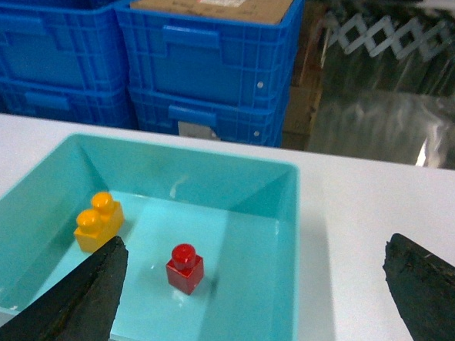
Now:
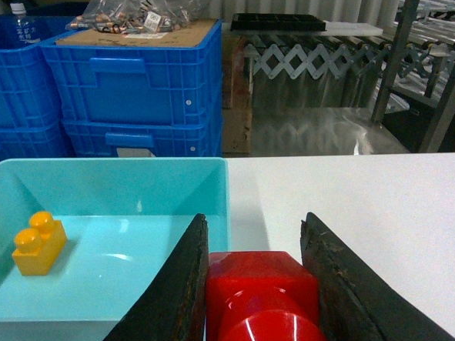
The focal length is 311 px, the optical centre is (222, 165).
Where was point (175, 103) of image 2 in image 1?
[245, 83]
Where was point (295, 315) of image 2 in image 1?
out of view
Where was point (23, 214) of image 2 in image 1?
[85, 186]
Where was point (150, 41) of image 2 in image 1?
[226, 10]
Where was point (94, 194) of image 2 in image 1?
[154, 177]
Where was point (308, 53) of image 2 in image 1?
[397, 28]
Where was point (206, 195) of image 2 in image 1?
[269, 197]
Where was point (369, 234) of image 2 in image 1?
hidden
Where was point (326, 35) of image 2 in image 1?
[422, 7]
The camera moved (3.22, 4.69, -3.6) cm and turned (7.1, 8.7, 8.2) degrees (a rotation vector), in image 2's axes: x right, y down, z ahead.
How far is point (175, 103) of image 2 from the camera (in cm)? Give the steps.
Match in image 1: (245, 83)
Lens distortion: small
Without the rotation = (245, 83) rotated by (-7.1, -8.7, -8.2) degrees = (189, 124)
Shift in y = 124 − 103 = 21 px
Pixels from centre = 124 − 165 = -41 px
Depth = (focal length × move down − pixels from centre × move ahead) ÷ shift = (311 × 4.69 − (-41) × (-3.6)) ÷ 21 = (1458.59 − 147.6) ÷ 21 = 1310.99 ÷ 21 = 62.4 cm
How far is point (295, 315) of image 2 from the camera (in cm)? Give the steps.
Match in image 1: out of view, so can't triangulate
Estimated depth ≈ 6.9 cm
